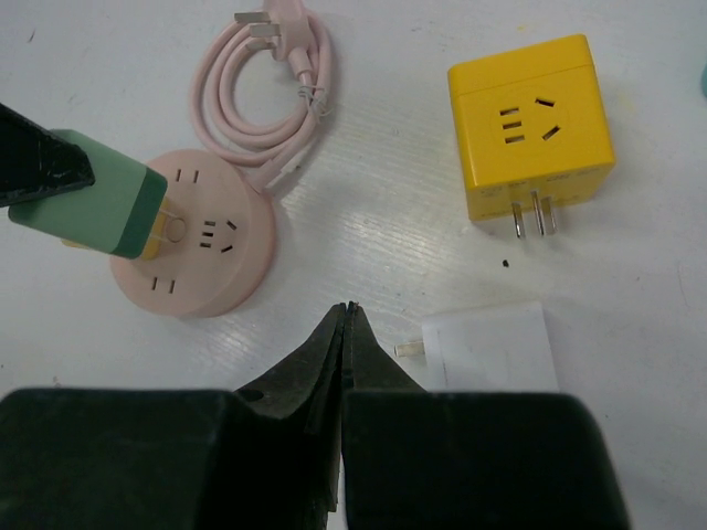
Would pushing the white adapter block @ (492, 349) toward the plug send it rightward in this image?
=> no
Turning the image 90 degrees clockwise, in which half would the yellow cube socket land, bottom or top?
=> bottom
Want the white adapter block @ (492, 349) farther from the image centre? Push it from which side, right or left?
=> left
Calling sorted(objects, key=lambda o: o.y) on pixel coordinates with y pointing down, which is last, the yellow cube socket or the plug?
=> the plug
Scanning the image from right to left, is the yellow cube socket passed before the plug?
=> yes
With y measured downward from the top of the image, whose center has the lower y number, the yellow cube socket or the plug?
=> the yellow cube socket
